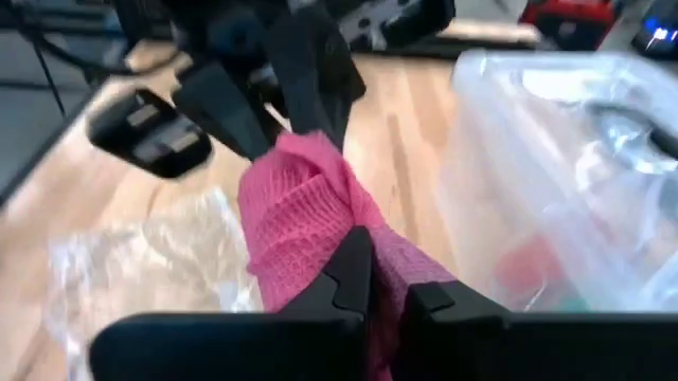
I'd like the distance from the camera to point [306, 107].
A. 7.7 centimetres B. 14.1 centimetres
B

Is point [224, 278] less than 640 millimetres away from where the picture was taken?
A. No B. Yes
B

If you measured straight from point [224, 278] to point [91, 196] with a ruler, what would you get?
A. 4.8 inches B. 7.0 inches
B

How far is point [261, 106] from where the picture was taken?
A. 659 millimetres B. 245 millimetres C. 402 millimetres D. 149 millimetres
D

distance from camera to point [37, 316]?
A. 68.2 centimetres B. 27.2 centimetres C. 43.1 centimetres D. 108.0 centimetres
B

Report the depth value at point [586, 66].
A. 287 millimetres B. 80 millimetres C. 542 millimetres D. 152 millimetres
A

